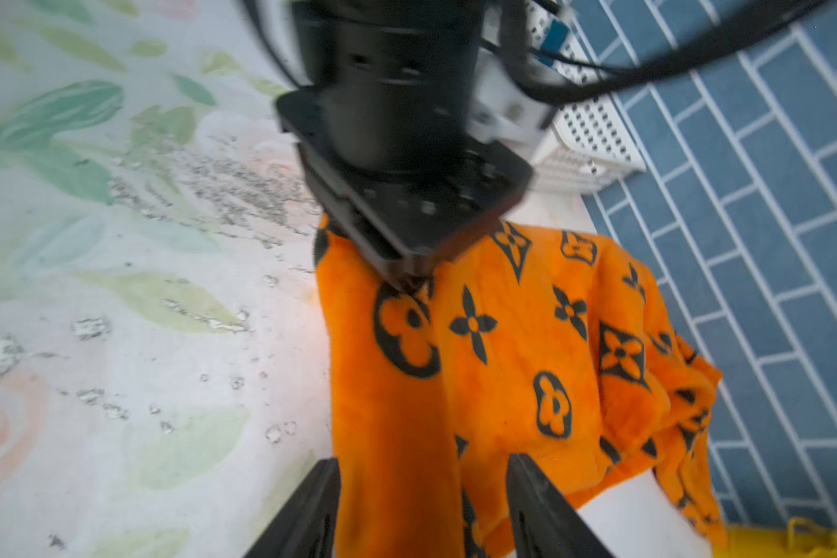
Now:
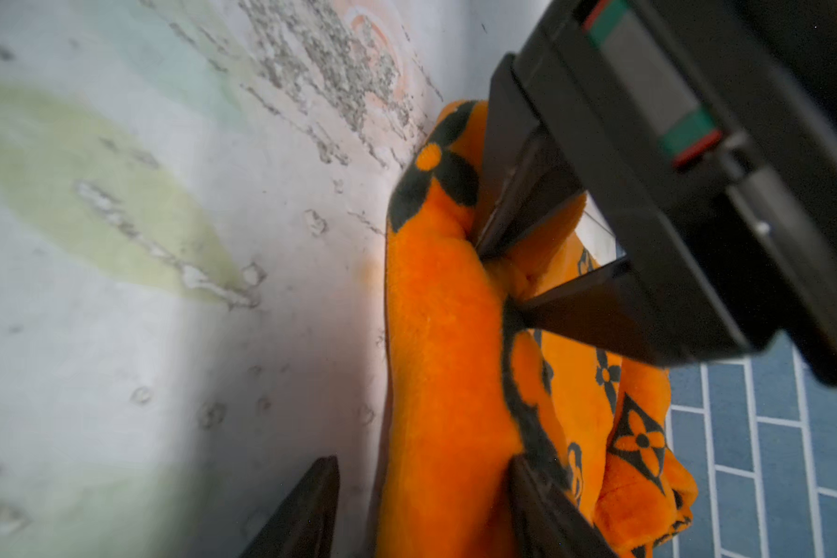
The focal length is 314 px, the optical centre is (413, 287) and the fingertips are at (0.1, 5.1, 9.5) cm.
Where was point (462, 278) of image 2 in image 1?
[351, 279]
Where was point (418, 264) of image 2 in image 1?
[328, 279]
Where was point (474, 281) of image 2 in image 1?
[359, 278]
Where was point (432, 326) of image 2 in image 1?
[339, 308]
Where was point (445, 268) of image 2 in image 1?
[342, 276]
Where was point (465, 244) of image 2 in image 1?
[356, 259]
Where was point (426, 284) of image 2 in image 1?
[333, 289]
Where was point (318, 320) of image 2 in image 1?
[285, 329]
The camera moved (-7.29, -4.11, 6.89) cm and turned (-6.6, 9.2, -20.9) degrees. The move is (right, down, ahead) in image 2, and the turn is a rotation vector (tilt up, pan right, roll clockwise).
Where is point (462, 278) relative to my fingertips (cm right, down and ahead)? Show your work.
Same point in image 1: (351, 279)
Lens distortion: small
Corrected for the turn = (351, 279) rotated by (6.6, -9.2, 20.9) degrees = (311, 210)
Disparity in x = 311 - 462 = -151 px
Pixels from centre = 311 - 413 = -102 px
Depth = (focal length · move right - pixels from centre · move ahead) / disparity = (314 · (-7.29) - (-102) · 6.89) / (-151) = (-2289.06 - (-702.78)) / (-151) = -1586.28 / (-151) = 10.5 cm
Right of the camera = (x - centre x) · depth / focal length = (462 - 413) · 10.5 / 314 = 1.6 cm
Down from the camera = (y - centre y) · depth / focal length = (278 - 287) · 10.5 / 314 = -0.3 cm
From the fingertips = (right, down, depth) - fingertips = (1.6, -0.3, 10.5) - (0.1, 5.1, 9.5) = (1.5, -5.4, 1.0) cm
Is that point where the fingertips would close? no
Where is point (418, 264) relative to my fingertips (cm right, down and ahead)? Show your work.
Same point in image 1: (328, 279)
Lens distortion: small
Corrected for the turn = (328, 279) rotated by (6.6, -9.2, 20.9) degrees = (286, 200)
Disparity in x = 286 - 418 = -132 px
Pixels from centre = 286 - 413 = -127 px
Depth = (focal length · move right - pixels from centre · move ahead) / disparity = (314 · (-7.29) - (-127) · 6.89) / (-132) = (-2289.06 - (-875.03)) / (-132) = -1414.03 / (-132) = 10.7 cm
Right of the camera = (x - centre x) · depth / focal length = (418 - 413) · 10.7 / 314 = 0.2 cm
Down from the camera = (y - centre y) · depth / focal length = (264 - 287) · 10.7 / 314 = -0.8 cm
From the fingertips = (right, down, depth) - fingertips = (0.2, -0.8, 10.7) - (0.1, 5.1, 9.5) = (0.1, -5.9, 1.2) cm
Is that point where the fingertips would close? no
